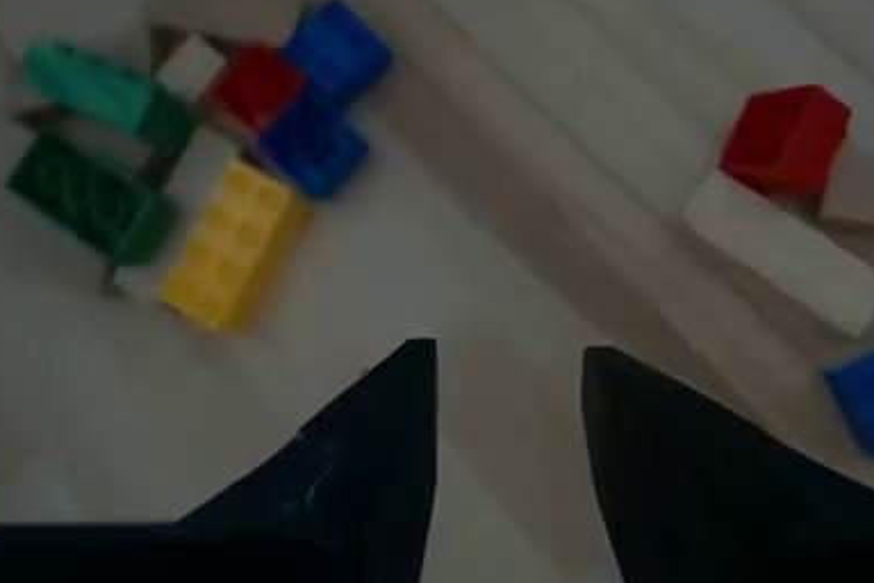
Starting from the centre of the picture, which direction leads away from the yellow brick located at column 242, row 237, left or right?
Right.
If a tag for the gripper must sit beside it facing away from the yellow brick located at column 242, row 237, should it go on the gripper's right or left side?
Right.
